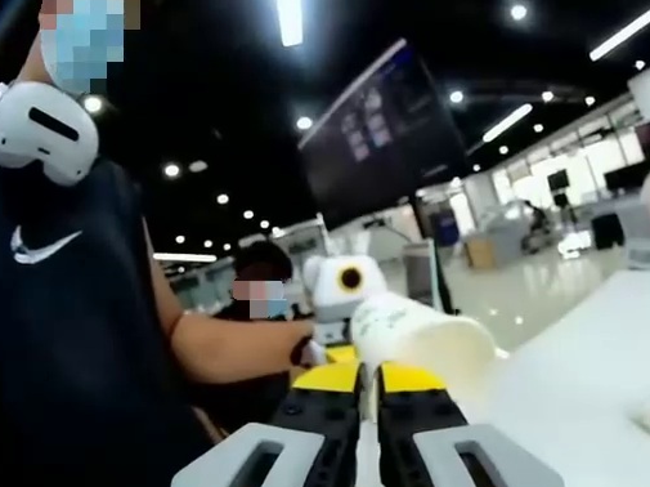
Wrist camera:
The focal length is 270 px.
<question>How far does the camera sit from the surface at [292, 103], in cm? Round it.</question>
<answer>260 cm</answer>
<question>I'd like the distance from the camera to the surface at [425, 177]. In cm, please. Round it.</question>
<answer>57 cm</answer>
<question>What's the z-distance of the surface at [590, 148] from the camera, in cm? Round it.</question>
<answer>314 cm</answer>
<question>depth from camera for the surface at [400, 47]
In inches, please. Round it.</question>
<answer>19 in</answer>
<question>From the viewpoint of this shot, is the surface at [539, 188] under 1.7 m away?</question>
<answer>No</answer>
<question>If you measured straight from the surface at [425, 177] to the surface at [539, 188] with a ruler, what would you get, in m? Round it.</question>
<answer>5.62 m</answer>
